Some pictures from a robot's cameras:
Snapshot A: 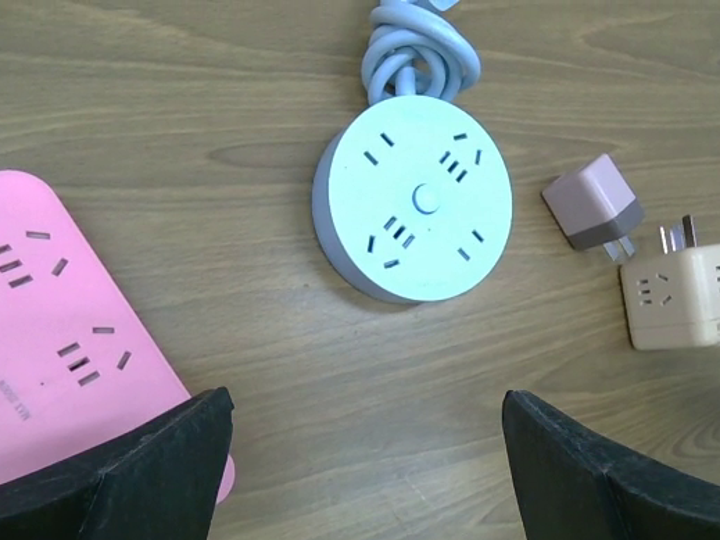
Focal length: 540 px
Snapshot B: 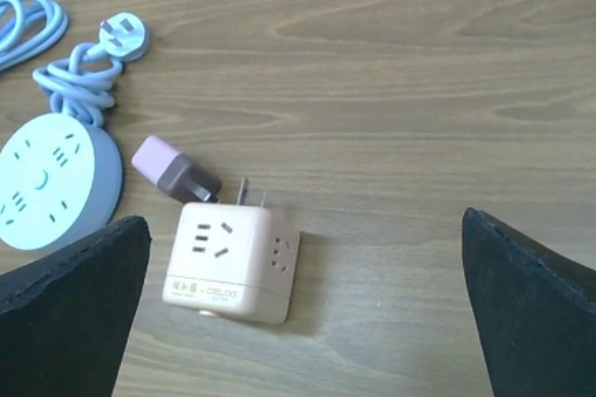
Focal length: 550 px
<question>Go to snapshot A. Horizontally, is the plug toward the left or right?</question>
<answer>Right.</answer>
